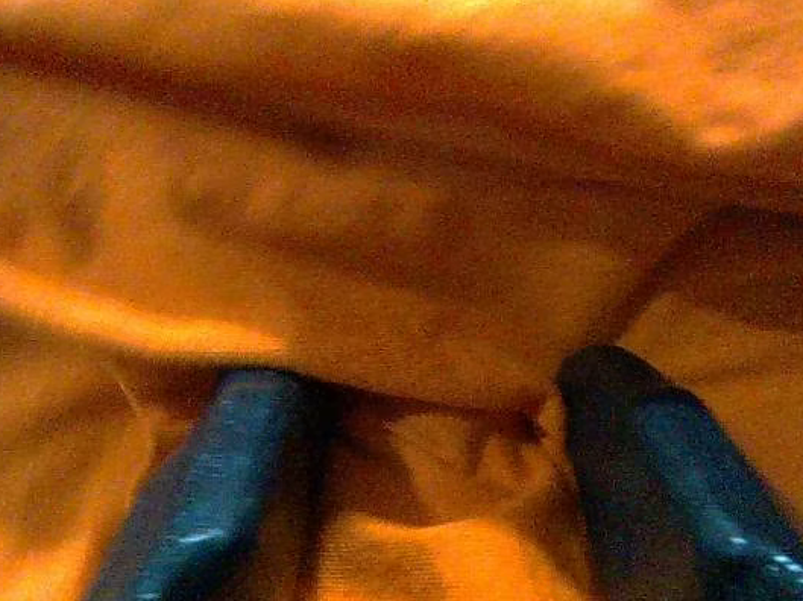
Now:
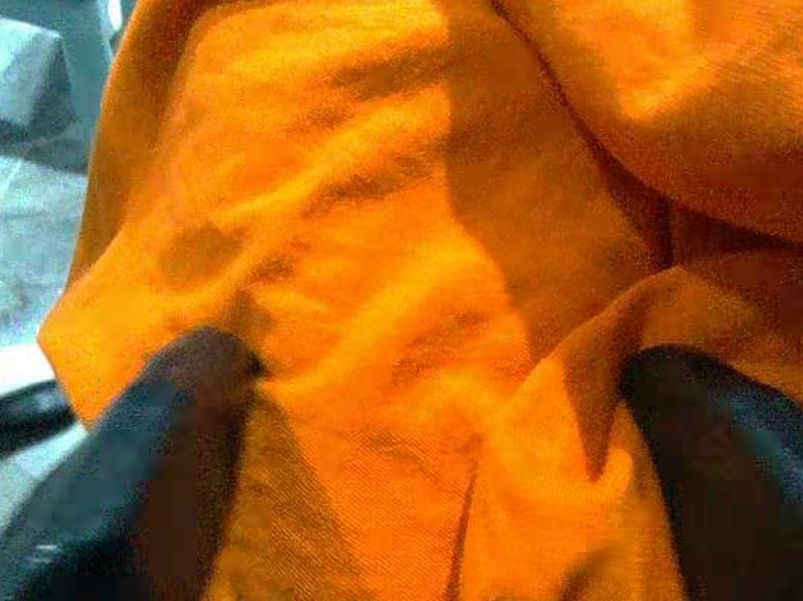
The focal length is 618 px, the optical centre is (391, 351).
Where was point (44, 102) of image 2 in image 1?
out of view
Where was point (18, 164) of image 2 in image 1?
out of view
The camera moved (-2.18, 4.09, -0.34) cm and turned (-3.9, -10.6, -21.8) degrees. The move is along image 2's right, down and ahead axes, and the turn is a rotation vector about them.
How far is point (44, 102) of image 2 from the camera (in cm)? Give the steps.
Same point in image 1: out of view, so can't triangulate
Estimated depth ~ 83.0 cm
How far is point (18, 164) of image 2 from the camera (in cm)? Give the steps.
Same point in image 1: out of view, so can't triangulate
Estimated depth ~ 80.0 cm
